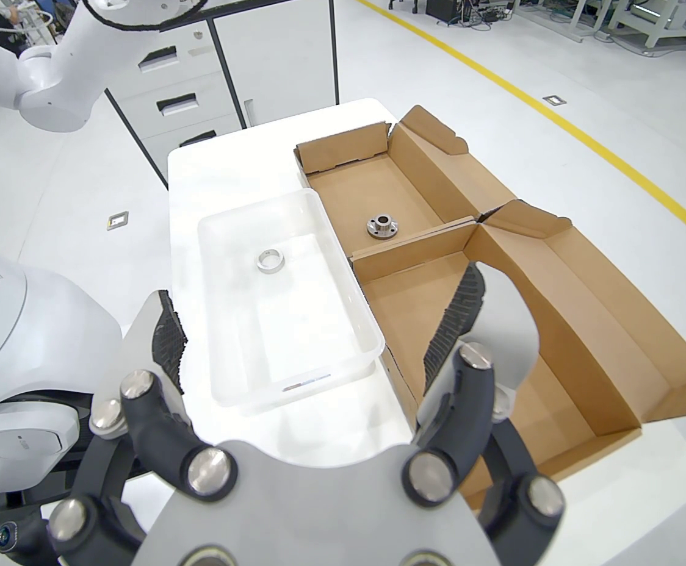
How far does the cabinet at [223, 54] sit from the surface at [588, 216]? Close to 1.711 m.
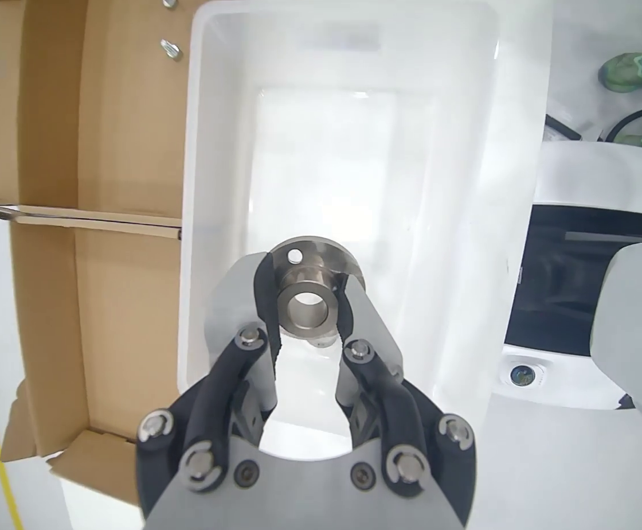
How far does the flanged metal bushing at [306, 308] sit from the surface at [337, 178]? Close to 0.183 m.
